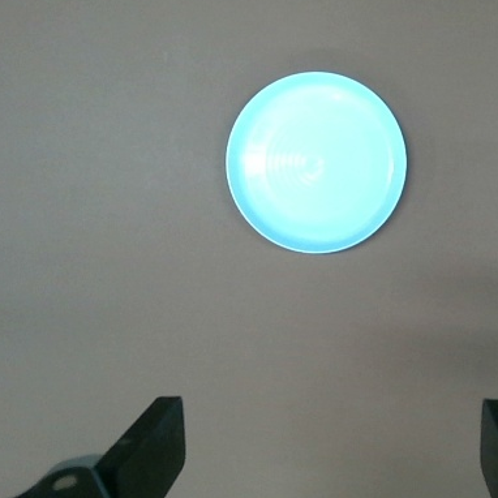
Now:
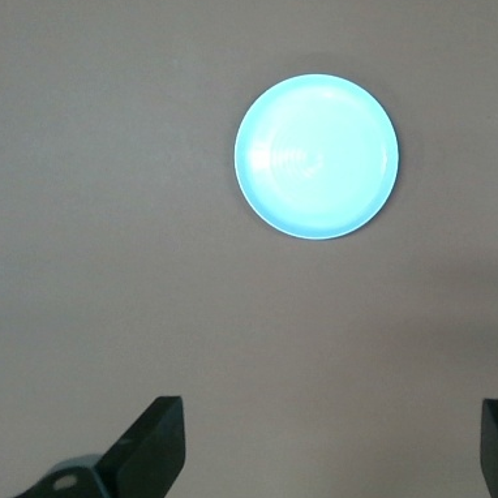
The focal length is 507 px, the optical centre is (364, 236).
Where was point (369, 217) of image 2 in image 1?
[372, 230]
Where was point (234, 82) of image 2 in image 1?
[228, 79]
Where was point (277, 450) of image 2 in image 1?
[262, 483]
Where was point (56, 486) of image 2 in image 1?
on the gripper
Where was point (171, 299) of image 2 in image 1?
[153, 313]
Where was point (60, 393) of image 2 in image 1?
[29, 411]
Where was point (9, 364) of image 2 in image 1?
out of view
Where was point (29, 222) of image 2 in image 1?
[2, 224]
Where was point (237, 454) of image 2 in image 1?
[220, 485]
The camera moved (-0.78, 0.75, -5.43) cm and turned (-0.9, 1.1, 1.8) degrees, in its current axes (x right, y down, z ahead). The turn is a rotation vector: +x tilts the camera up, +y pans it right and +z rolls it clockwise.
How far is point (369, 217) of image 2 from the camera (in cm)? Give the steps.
Match in image 1: (372, 230)
Lens distortion: small
With the camera's turn undone = (372, 230) rotated by (0.9, -1.1, -1.8) degrees = (362, 222)
Parallax in x = 362 − 369 = -7 px, too small to triangulate
Depth ≈ 58.4 cm
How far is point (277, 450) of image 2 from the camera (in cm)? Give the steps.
Match in image 1: (262, 483)
Lens distortion: small
With the camera's turn undone = (262, 483) rotated by (0.9, -1.1, -1.8) degrees = (260, 477)
Parallax in y = 477 − 450 = 27 px
Pixels from centre = 477 − 236 = 241 px
Depth = (focal length × move down − pixels from centre × move ahead) ÷ parallax = (507 × 0.75 − 241 × (-5.43)) ÷ 27 = (380.25 − (-1308.63)) ÷ 27 = 1688.88 ÷ 27 = 62.6 cm
